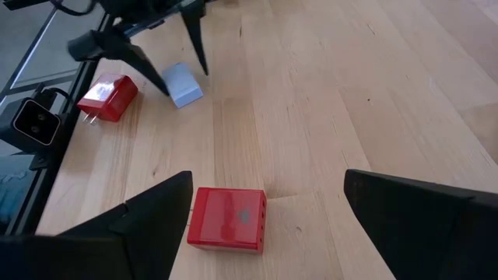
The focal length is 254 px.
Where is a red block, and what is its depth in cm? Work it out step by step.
Location: (226, 219)
Edge pixels: (224, 247), (230, 188)
Span in pixels = sqrt((230 - 224)^2 + (247 - 188)^2) = 59 px
Actual span ≈ 4.4 cm
Depth = focal length * actual span / span in pixels = 254 * 4.4 / 59 = 18.9 cm
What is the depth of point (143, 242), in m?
0.067
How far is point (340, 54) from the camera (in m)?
0.303
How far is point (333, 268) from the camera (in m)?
0.185
